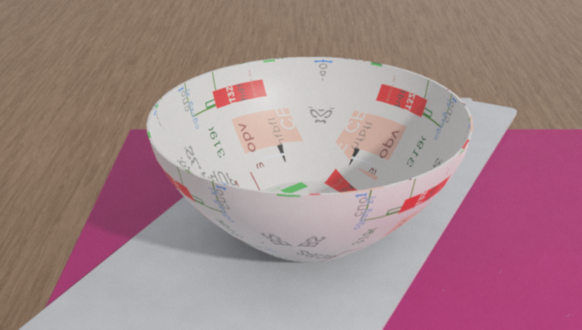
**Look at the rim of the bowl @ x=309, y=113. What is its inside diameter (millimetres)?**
236 mm

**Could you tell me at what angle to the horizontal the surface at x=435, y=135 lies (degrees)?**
61°

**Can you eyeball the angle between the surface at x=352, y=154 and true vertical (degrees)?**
43°

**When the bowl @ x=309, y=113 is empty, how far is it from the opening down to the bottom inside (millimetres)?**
91 mm

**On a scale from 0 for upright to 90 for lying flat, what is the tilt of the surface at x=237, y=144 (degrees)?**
39°

